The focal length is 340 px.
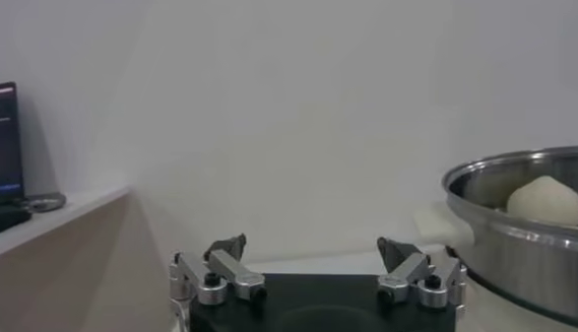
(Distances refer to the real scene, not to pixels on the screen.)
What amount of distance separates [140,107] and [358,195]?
494 millimetres

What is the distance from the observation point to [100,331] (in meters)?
0.839

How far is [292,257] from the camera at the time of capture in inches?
28.41

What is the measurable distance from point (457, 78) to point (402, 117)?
0.121 metres

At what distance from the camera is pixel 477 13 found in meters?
0.594

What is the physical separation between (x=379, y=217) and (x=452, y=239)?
1.250 ft

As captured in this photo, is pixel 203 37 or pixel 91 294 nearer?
pixel 203 37

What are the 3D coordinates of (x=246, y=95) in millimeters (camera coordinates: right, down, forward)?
(-86, -141, 681)

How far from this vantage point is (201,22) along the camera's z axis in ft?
2.205

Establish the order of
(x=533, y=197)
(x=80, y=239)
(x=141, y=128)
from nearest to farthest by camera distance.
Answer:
1. (x=533, y=197)
2. (x=141, y=128)
3. (x=80, y=239)

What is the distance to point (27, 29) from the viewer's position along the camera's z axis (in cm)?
73.3

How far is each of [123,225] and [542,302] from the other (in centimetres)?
78.0

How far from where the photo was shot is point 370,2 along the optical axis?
0.618 m

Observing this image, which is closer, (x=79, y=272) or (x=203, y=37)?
(x=203, y=37)

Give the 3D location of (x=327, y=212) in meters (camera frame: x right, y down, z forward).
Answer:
(0.081, 0.097, 0.695)

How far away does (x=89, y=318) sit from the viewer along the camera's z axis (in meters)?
0.836

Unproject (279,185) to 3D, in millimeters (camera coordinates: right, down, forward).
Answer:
(-18, 40, 701)

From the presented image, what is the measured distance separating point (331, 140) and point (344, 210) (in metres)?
0.147

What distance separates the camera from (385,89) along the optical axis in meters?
0.638

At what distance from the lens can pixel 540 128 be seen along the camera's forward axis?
611 mm

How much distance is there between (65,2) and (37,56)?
13.4cm

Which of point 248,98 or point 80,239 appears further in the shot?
point 80,239

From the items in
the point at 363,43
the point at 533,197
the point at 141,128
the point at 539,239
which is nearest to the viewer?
the point at 539,239
